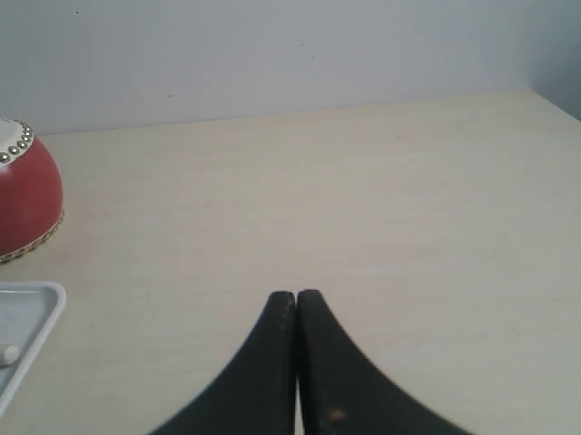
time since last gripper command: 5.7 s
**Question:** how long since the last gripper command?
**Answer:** It's been 5.7 s.

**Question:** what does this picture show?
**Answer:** A wrist-camera view of a mostly bare light wood-look surface, with a studded red object and part of a grey tray at the left and dark gripper fingers at the bottom.

**Question:** Range to pixel x=224, y=92?
**Answer:** Around 67.5 centimetres.

**Question:** the drum seen at x=26, y=194 or pixel x=396, y=118 nearer to camera
**Answer:** The closer one is the drum seen at x=26, y=194.

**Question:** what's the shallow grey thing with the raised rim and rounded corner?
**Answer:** It looks like a tray, only partly in view.

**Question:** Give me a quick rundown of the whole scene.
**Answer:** A pale wood-look surface fills most of the view and is mostly empty, with a plain light-coloured area behind it. At the left edge there's a rounded red object with metallic studs and a white top, and below it part of a grey tray with a small pale item in it. Dark gripper fingers come in from the bottom.

